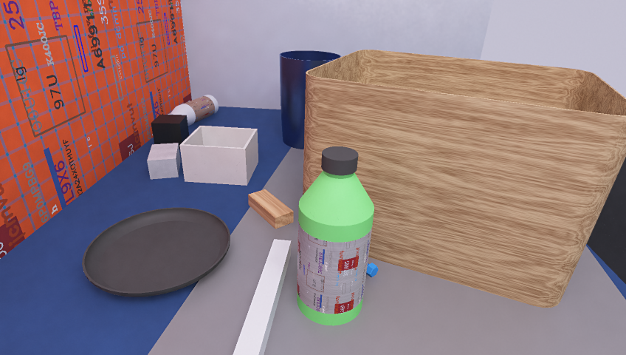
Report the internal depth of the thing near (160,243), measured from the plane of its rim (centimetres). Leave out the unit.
1.3
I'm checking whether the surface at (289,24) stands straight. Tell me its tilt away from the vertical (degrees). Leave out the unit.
0
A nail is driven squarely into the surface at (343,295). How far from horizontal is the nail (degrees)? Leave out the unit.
0
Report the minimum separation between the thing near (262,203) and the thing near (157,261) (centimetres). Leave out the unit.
5.7
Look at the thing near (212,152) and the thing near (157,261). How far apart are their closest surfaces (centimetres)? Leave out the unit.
10.3
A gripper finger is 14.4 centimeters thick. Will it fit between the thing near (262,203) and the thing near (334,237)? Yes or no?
No.
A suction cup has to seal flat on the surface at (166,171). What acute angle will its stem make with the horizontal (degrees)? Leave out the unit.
0
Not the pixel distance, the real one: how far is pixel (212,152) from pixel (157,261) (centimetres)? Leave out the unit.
20.2
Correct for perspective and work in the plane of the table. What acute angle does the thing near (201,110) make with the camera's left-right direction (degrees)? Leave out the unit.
69
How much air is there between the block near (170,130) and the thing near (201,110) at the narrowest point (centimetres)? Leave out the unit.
2.9
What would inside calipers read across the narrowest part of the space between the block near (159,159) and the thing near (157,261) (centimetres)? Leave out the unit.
12.5
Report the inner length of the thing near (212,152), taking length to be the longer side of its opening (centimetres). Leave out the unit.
9.3
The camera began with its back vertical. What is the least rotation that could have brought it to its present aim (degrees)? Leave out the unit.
27
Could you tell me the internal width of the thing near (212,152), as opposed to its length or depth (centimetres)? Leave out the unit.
8.3
